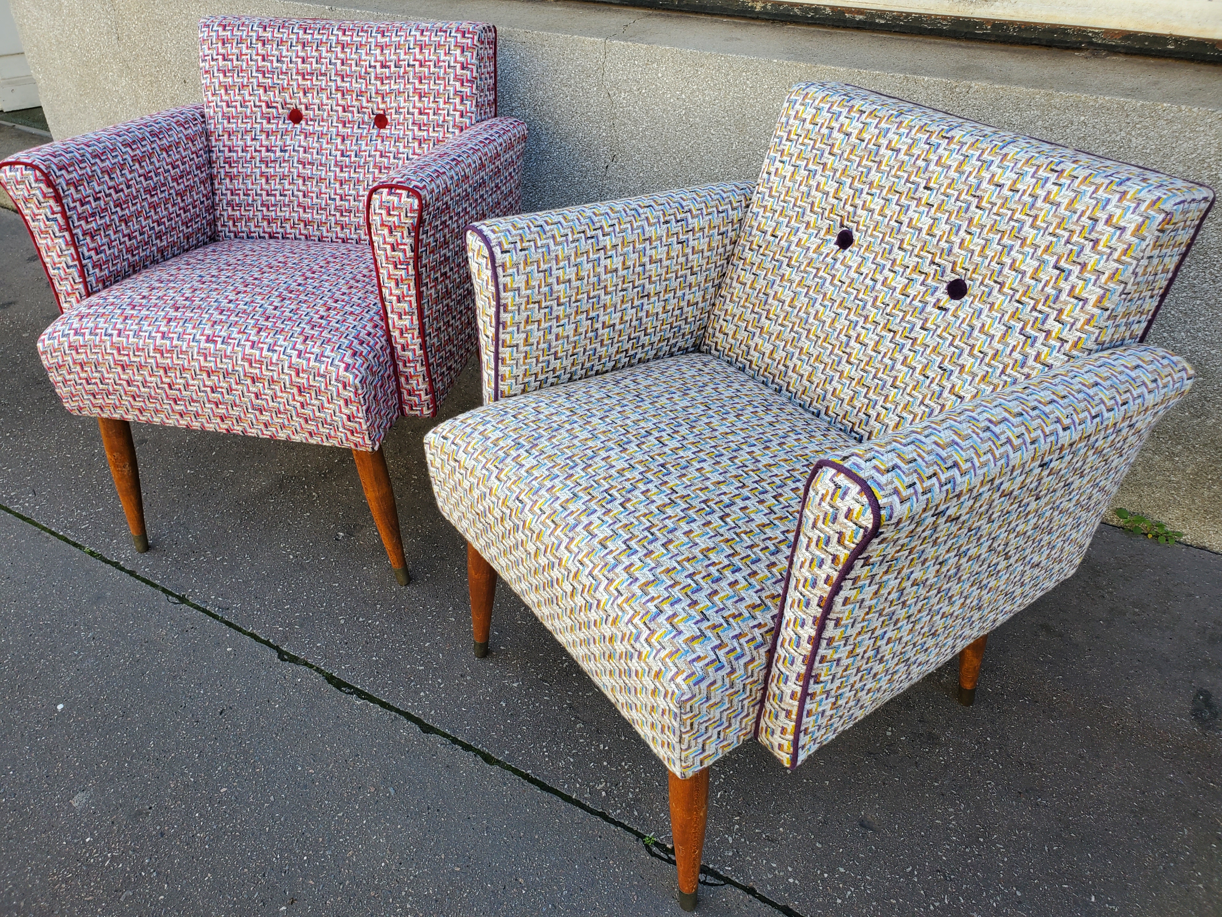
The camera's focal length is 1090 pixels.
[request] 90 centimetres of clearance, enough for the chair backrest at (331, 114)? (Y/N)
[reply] Y
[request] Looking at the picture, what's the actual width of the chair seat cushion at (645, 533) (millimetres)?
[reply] Probably around 470 millimetres.
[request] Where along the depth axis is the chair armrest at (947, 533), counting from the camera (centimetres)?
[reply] 111.7 centimetres, roughly.
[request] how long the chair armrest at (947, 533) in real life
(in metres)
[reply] It comes to about 0.587 metres.
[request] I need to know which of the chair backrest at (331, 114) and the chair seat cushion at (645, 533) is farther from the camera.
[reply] Looks like the chair backrest.
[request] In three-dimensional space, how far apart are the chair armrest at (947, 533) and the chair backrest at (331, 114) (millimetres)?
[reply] About 1413 millimetres.
